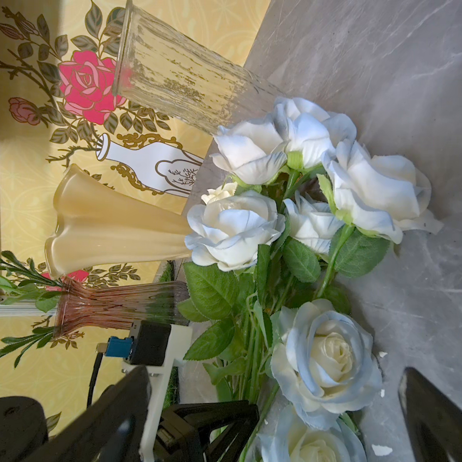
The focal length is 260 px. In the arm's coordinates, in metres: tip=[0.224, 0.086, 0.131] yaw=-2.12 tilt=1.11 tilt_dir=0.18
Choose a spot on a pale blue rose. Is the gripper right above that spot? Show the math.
Pale blue rose: pixel (324, 368)
Spot straight below the gripper: (434, 351)
Error right in the image ≈ -0.055 m
Error up in the image ≈ -0.014 m
Image right, in the arm's axes = (cos(yaw), sin(yaw)) = (cos(-2.12), sin(-2.12)) = (-0.522, -0.853)
Image up, in the arm's axes = (-sin(yaw), cos(yaw)) = (0.853, -0.522)
Move = error right × image right + error up × image up = -0.055 × (-0.522, -0.853) + (-0.014) × (0.853, -0.522) = (0.017, 0.054) m
Target = tip + move = (0.224, 0.086) + (0.017, 0.054) = (0.241, 0.140) m
Length of the move = √(0.017² + 0.054²) = 0.057 m
Lined up (within 0.02 m)? 0.057 ≥ 0.02, so no
